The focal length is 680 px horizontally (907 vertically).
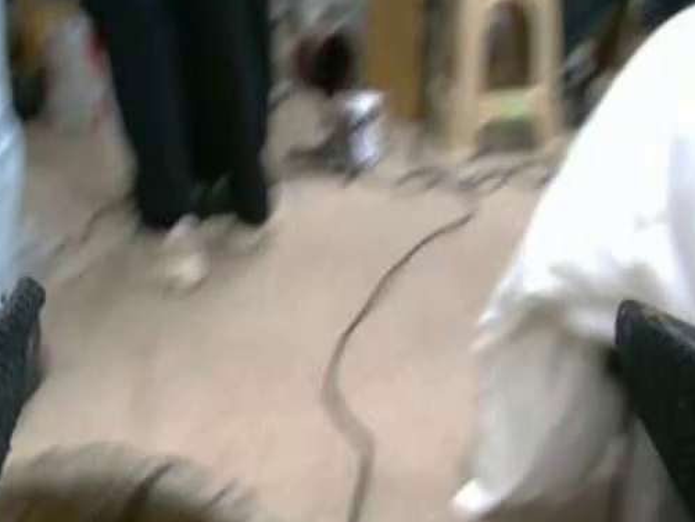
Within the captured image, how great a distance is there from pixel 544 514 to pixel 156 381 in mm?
708

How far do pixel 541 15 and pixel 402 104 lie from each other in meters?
0.585

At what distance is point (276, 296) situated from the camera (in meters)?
1.512

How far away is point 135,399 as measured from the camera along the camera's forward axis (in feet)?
3.947

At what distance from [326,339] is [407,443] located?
31.8 cm

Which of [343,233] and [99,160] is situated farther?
[99,160]

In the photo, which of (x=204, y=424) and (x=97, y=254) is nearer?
(x=204, y=424)

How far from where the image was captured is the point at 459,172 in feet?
6.924

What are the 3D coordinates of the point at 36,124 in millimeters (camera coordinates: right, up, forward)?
(-1333, 439, 2844)

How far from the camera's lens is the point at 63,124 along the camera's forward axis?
281.0 cm

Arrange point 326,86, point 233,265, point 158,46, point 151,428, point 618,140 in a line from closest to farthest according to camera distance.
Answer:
point 618,140 < point 151,428 < point 158,46 < point 233,265 < point 326,86

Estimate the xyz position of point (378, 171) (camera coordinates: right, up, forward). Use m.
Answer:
(0.092, 0.203, 2.166)

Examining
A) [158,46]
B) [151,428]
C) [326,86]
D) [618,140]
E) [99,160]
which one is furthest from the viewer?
[326,86]

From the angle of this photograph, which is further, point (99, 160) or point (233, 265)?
point (99, 160)

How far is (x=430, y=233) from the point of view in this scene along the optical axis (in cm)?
174.8

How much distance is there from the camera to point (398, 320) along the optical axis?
1.412m

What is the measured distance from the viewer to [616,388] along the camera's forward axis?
86.2cm

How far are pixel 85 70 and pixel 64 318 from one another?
4.673ft

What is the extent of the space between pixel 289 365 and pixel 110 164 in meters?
1.323

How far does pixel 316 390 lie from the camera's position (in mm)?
1214

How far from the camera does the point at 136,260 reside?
1.682 metres

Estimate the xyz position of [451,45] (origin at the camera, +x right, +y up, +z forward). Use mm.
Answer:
(327, 509, 2258)

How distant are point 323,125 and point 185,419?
1532 mm
